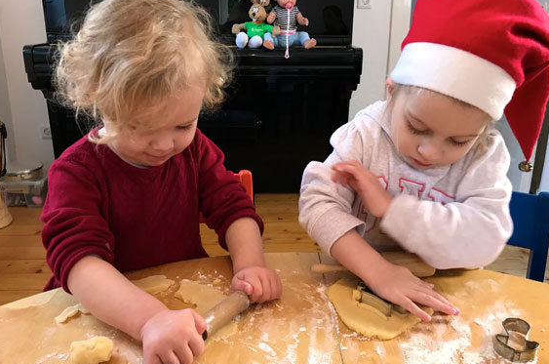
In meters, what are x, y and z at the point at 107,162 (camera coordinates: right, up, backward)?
(-0.31, 0.04, -0.90)

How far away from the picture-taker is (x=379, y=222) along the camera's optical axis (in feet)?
3.29

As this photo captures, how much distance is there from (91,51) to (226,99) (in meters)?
1.97

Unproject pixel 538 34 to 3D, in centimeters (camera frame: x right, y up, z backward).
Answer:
(39, 22, -72)

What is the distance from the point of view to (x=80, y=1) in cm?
266

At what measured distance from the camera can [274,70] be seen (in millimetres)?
2562

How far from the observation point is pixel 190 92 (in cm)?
77

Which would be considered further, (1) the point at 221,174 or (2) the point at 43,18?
(2) the point at 43,18

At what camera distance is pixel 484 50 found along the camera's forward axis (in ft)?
2.34

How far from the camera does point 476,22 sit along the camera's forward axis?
2.35 ft

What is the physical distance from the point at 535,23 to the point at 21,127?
310 centimetres

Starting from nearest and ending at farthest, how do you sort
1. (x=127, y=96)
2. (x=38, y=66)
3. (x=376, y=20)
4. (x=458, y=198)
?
(x=127, y=96) < (x=458, y=198) < (x=38, y=66) < (x=376, y=20)

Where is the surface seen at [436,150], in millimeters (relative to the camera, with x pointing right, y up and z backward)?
(266, 51, -790)

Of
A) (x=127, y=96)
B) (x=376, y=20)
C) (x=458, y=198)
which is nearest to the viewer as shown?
(x=127, y=96)

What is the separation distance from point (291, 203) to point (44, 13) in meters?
1.77

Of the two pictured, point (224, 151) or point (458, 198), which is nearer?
point (458, 198)

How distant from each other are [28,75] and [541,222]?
8.02 feet

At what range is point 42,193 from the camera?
2849mm

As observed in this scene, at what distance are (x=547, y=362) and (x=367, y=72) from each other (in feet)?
8.67

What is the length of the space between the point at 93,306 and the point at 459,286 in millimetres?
619

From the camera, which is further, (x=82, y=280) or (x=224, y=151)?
(x=224, y=151)

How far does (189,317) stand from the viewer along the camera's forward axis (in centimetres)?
67

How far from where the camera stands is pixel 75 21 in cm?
248
